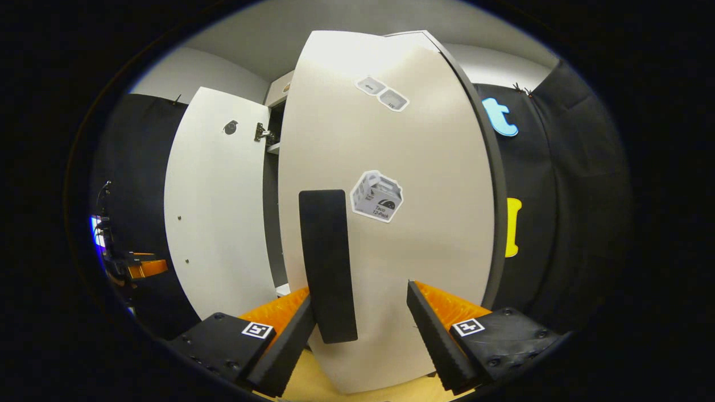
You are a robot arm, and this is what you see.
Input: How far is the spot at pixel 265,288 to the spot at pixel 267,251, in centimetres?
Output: 11.5cm
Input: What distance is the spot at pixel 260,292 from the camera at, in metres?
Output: 0.354m
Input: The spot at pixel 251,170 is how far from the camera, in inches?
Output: 14.9in
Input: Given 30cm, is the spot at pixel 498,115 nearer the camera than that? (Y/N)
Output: N
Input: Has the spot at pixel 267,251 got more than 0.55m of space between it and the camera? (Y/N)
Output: N
